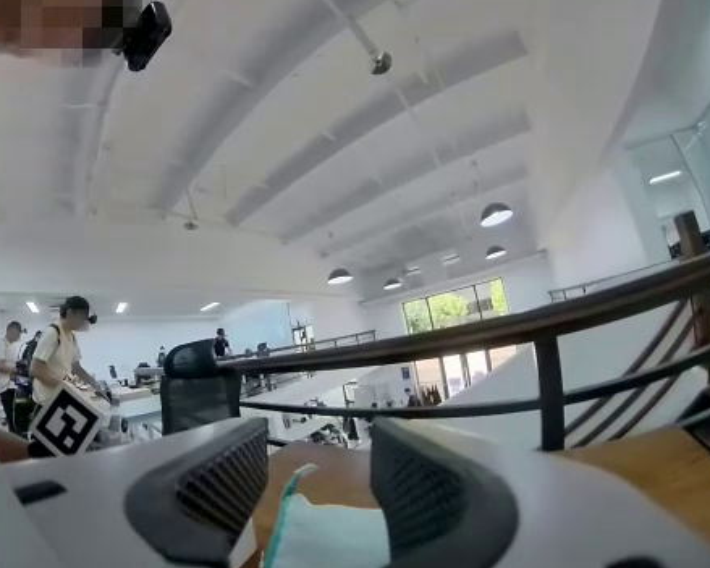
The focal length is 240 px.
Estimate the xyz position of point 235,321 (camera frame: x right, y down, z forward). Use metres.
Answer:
(-2.841, 0.884, 5.314)

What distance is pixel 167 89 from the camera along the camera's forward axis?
66.88 inches

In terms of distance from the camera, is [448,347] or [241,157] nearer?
[448,347]

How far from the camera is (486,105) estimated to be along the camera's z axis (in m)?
3.144

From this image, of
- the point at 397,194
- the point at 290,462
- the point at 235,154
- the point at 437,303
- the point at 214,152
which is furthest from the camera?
the point at 437,303

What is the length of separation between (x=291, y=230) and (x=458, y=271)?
441.5 cm

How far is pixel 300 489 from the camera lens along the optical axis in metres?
0.446

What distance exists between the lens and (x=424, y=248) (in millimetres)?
6652

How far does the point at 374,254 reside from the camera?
6891 mm

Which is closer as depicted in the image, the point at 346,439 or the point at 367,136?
the point at 367,136

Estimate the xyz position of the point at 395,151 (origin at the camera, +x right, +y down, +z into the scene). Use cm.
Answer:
(73.8, -226.9, 396.5)

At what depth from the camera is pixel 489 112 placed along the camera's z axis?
10.754 feet

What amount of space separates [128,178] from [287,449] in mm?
4068

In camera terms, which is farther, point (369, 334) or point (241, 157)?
point (369, 334)

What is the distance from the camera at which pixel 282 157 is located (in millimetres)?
3540

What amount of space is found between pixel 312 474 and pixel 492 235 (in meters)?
7.124

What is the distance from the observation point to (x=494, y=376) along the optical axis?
1.806m

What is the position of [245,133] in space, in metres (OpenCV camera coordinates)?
(-1.420, -2.075, 2.812)

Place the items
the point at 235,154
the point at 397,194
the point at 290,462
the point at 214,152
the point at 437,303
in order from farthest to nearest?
the point at 437,303 > the point at 397,194 > the point at 235,154 > the point at 214,152 > the point at 290,462

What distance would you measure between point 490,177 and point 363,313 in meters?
4.428

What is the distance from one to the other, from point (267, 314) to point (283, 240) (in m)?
1.933

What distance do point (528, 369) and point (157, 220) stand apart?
219.02 inches

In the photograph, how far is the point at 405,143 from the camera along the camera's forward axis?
379.7cm
